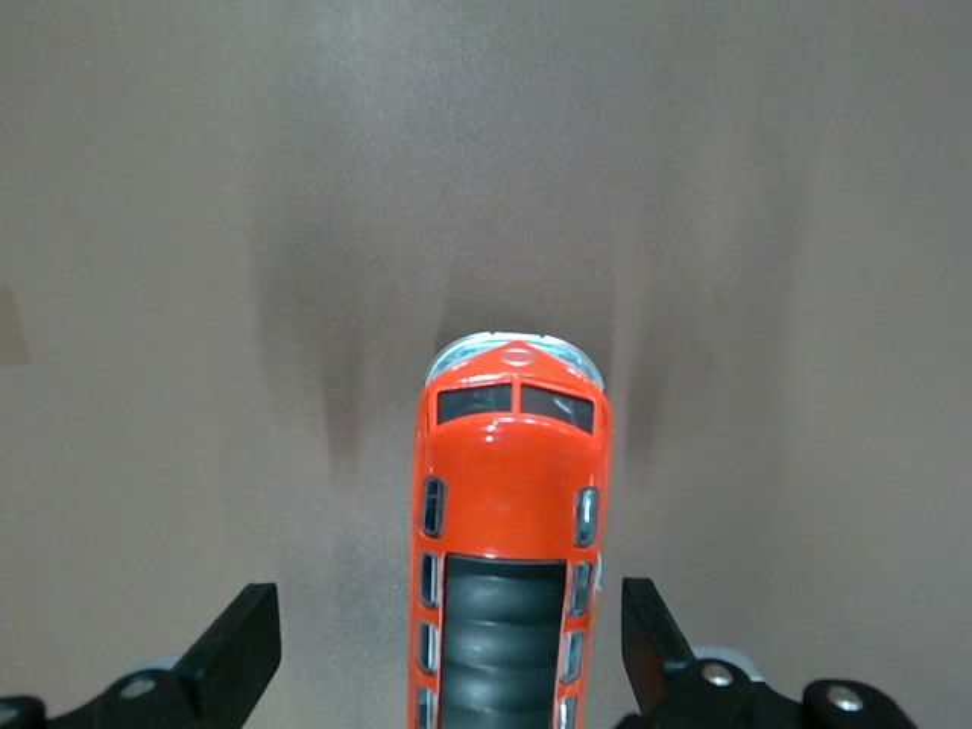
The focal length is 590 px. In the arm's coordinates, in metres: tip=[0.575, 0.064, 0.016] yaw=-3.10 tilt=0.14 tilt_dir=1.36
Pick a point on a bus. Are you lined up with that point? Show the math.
Bus: pixel (445, 646)
Spot straight below the gripper: (453, 593)
Gap right in the picture ≈ 0.001 m
Gap up in the picture ≈ 0.008 m, ignoring height (the point only appears below the landing spot because of the viewpoint)
Picture right, in the arm's axes = (cos(yaw), sin(yaw)) = (cos(-3.10), sin(-3.10)) = (-0.999, -0.042)
Picture up, in the arm's axes = (-sin(yaw), cos(yaw)) = (0.042, -0.999)
Move = gap right * picture right + gap up * picture up = 0.001 * (-0.999, -0.042) + 0.008 * (0.042, -0.999) = (-0.001, -0.008) m
New position = tip + move = (0.575, 0.064) + (-0.001, -0.008) = (0.574, 0.056) m
Distance to move = sqrt((-0.001)^2 + (-0.008)^2) = 0.008 m
Lined up (within 0.02 m)? 0.008 < 0.02, so yes
